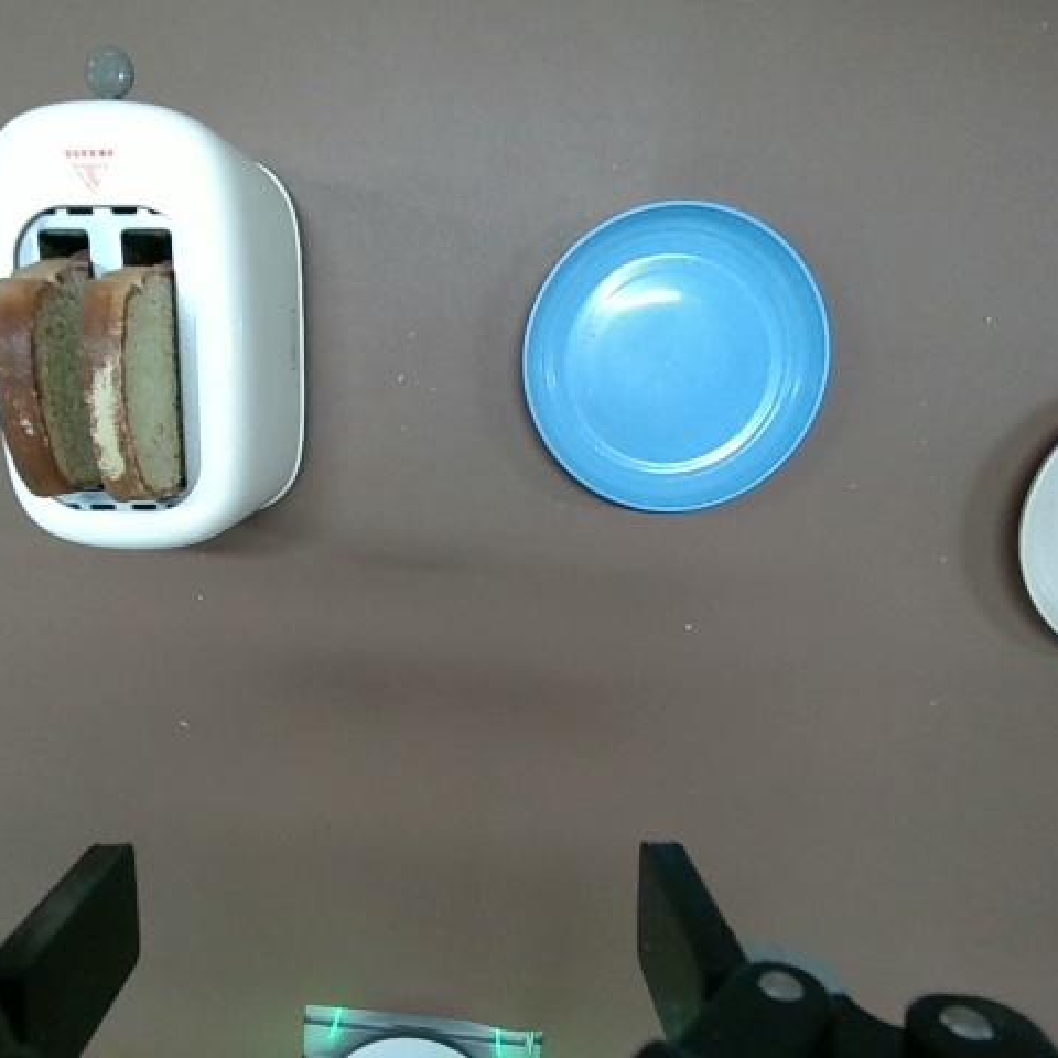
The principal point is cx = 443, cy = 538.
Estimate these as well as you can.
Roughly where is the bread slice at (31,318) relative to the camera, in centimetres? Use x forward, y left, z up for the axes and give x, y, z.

[36.2, 17.5, 9.4]

